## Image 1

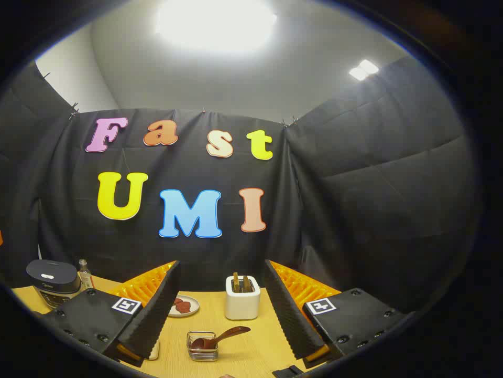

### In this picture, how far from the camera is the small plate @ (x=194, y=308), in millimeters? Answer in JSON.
{"result_mm": 490}

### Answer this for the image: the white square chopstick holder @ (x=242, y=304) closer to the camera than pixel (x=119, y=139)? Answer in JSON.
{"result": true}

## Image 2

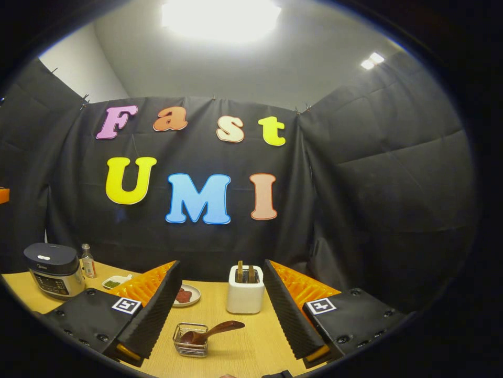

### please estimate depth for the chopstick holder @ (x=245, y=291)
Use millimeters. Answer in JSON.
{"result_mm": 432}

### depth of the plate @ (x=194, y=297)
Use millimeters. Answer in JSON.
{"result_mm": 497}

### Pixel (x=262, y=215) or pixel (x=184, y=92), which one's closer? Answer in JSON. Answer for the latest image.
{"result": "pixel (x=262, y=215)"}

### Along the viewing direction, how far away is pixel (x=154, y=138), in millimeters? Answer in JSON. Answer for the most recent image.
{"result_mm": 905}

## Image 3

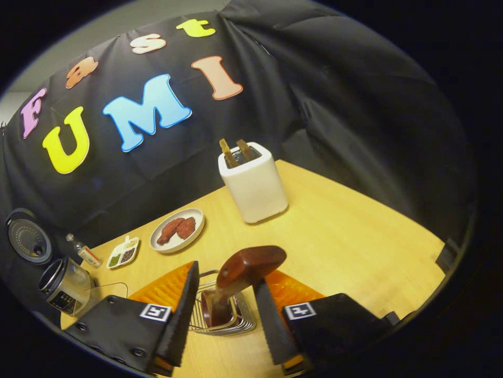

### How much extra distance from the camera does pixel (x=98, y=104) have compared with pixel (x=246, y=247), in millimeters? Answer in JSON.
{"result_mm": 93}

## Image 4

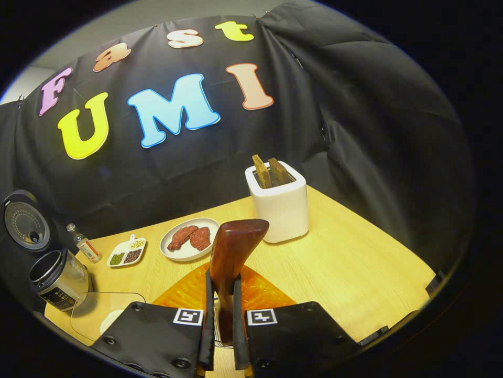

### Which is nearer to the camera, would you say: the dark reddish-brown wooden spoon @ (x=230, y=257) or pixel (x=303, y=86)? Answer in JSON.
{"result": "dark reddish-brown wooden spoon @ (x=230, y=257)"}

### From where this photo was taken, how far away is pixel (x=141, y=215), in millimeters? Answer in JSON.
{"result_mm": 663}

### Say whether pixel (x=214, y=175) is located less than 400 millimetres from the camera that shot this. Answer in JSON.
{"result": false}

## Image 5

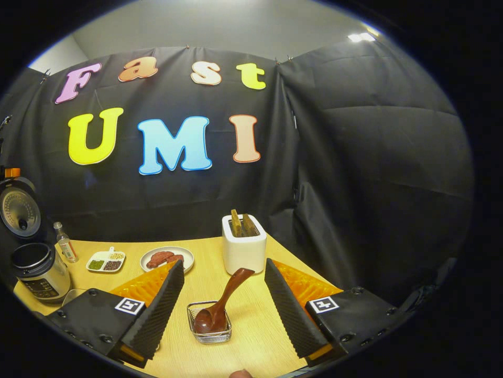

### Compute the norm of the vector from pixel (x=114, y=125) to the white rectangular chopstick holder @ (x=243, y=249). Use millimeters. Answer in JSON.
{"result_mm": 849}

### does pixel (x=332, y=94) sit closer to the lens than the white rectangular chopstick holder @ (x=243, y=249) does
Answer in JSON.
{"result": false}

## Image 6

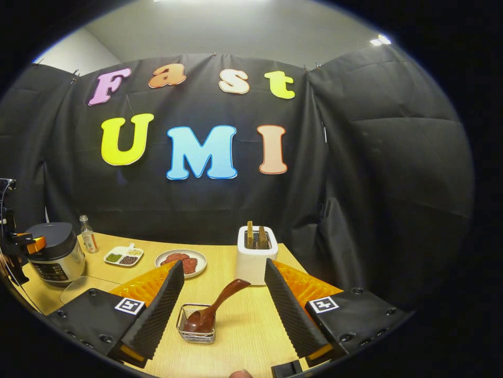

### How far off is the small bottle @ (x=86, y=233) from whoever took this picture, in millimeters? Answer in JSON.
{"result_mm": 418}

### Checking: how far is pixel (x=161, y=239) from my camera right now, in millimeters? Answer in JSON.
{"result_mm": 794}

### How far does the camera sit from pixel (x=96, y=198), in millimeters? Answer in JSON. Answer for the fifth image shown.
{"result_mm": 556}

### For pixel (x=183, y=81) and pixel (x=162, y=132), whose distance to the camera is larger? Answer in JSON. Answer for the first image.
{"result": "pixel (x=183, y=81)"}

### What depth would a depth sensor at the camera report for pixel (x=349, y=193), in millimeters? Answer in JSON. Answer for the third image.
{"result_mm": 372}

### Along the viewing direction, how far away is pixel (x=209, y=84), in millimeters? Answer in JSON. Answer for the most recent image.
{"result_mm": 804}

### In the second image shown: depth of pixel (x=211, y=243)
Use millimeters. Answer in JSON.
{"result_mm": 885}

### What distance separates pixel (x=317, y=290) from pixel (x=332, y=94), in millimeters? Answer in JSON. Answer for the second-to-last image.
{"result_mm": 1012}

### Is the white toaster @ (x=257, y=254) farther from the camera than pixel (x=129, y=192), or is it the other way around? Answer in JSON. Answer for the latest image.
{"result": "pixel (x=129, y=192)"}

